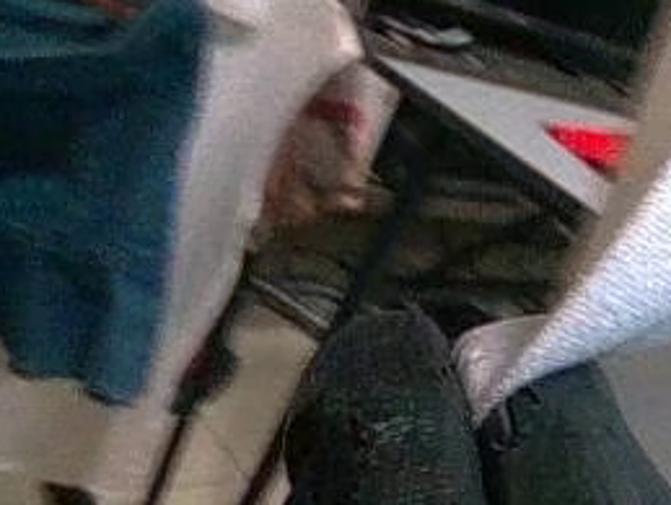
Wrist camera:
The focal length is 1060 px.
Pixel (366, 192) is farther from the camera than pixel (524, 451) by 798 mm.
